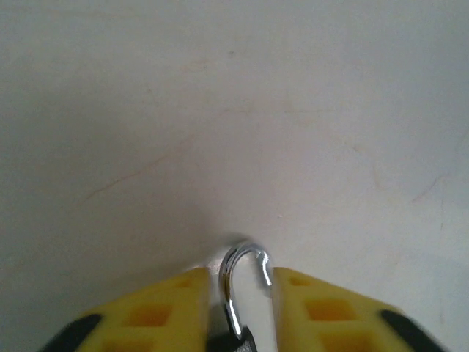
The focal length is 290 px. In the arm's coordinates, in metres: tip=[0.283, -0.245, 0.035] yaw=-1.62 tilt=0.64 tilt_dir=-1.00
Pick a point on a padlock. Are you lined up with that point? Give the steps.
Padlock: pixel (228, 292)
Going straight down, the gripper lands at: (220, 266)
Offset right in the image ≈ 0.002 m
Offset up in the image ≈ -0.011 m
Image right, in the arm's axes = (cos(yaw), sin(yaw)) = (cos(-1.62), sin(-1.62)) = (-0.049, -0.999)
Image up, in the arm's axes = (-sin(yaw), cos(yaw)) = (0.999, -0.049)
Move = offset right · image right + offset up · image up = 0.002 · (-0.049, -0.999) + (-0.011) · (0.999, -0.049) = (-0.011, -0.001) m
New position = tip + move = (0.283, -0.245) + (-0.011, -0.001) = (0.272, -0.246) m
Length of the move = √((-0.011)² + (-0.001)²) = 0.011 m
Lined up (within 0.02 m)? 0.011 < 0.02, so yes
